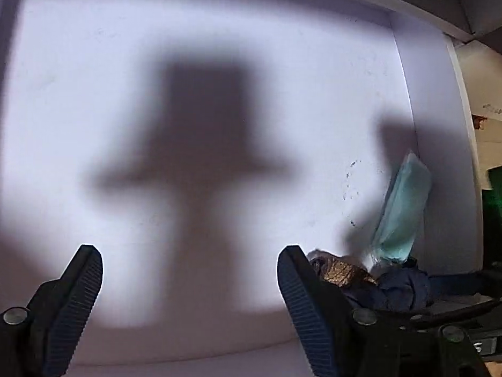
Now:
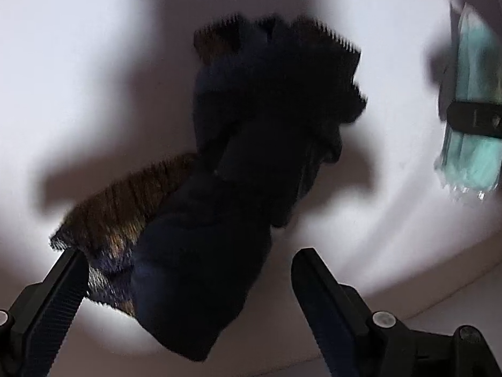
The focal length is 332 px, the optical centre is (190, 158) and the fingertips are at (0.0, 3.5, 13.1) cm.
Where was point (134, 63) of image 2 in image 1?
[152, 133]
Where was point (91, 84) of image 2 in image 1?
[122, 146]
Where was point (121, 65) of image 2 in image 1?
[144, 135]
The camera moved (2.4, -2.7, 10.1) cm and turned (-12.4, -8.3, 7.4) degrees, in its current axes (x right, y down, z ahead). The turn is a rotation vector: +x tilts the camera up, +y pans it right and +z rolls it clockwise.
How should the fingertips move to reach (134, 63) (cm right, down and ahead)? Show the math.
Match in image 1: (152, 133)
Lens distortion: small
Without the rotation = (152, 133) rotated by (12.4, 8.3, -7.4) degrees = (192, 61)
Disparity in x = 192 − 134 = 58 px
Pixels from centre = 192 − 190 = 2 px
Depth = (focal length × move right − pixels from centre × move ahead) ÷ disparity = (332 × 2.4 − 2 × 10.1) ÷ 58 = (796.8 − 20.2) ÷ 58 = 776.6 ÷ 58 = 13.4 cm
Right of the camera ≈ -2.3 cm
Down from the camera ≈ -4.0 cm
Offset = (right, down, depth) − fingertips = (-2.3, -4.0, 13.4) − (0.0, 3.5, 13.1) = (-2.3, -7.5, 0.3) cm
Between the fingers? no
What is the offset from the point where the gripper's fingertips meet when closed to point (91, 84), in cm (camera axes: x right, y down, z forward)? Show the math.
Match in image 1: (122, 146)
Lens distortion: small
Without the rotation = (122, 146) rotated by (12.4, 8.3, -7.4) degrees = (164, 79)
Disparity in x = 164 − 91 = 73 px
Pixels from centre = 164 − 190 = -26 px
Depth = (focal length × move right − pixels from centre × move ahead) ÷ disparity = (332 × 2.4 − (-26) × 10.1) ÷ 73 = (796.8 − (-262.6)) ÷ 73 = 1059.4 ÷ 73 = 14.5 cm
Right of the camera ≈ -4.6 cm
Down from the camera ≈ -3.4 cm
Offset = (right, down, depth) − fingertips = (-4.6, -3.4, 14.5) − (0.0, 3.5, 13.1) = (-4.6, -6.9, 1.4) cm
Between the fingers? no
